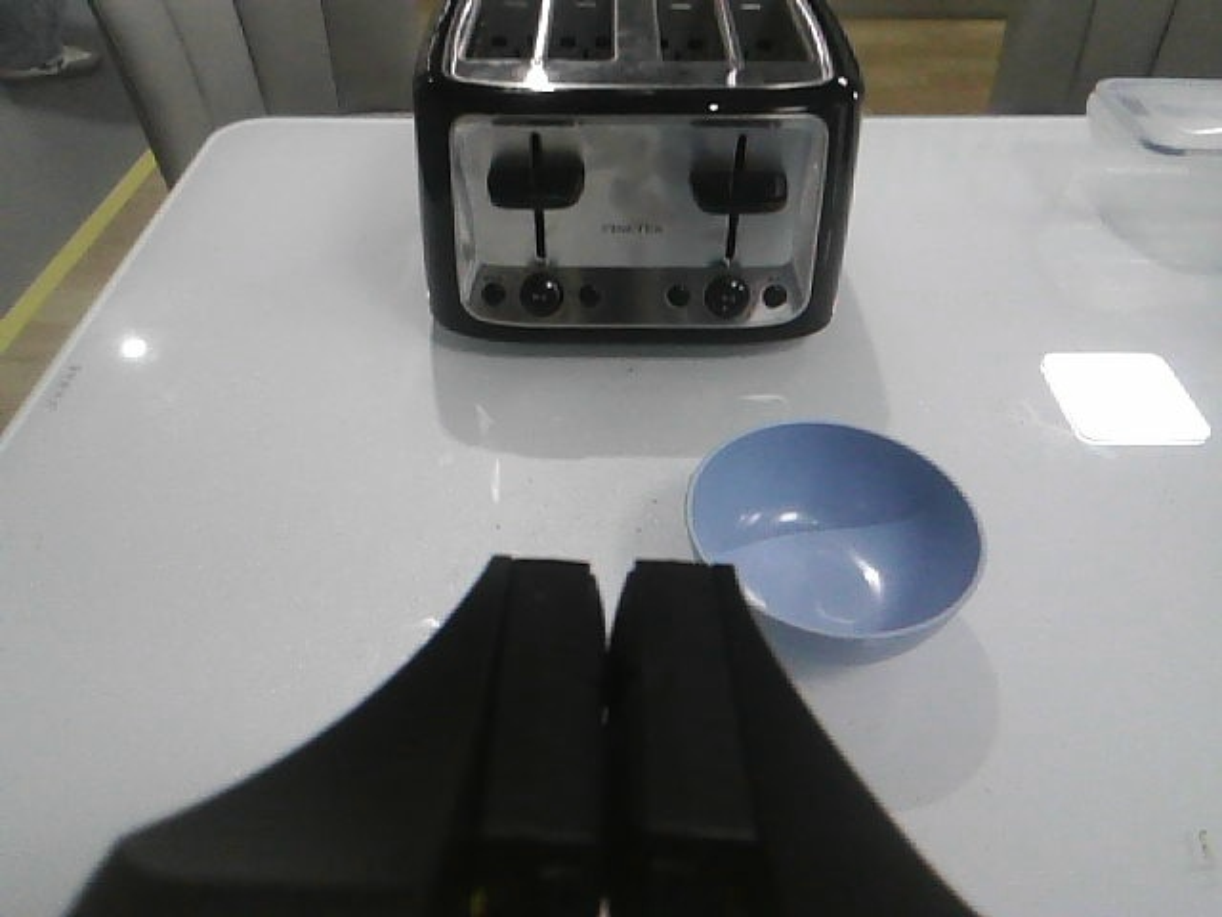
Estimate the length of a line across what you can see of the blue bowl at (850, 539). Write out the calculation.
Actual size ≈ 13.3 cm
Opposite edges: (691, 483), (975, 577)
Size in pixels = √((975 − 691)² + (577 − 483)²) = 299 px
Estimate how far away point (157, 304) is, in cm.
65.1
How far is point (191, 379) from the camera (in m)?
0.589
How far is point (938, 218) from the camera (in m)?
0.749
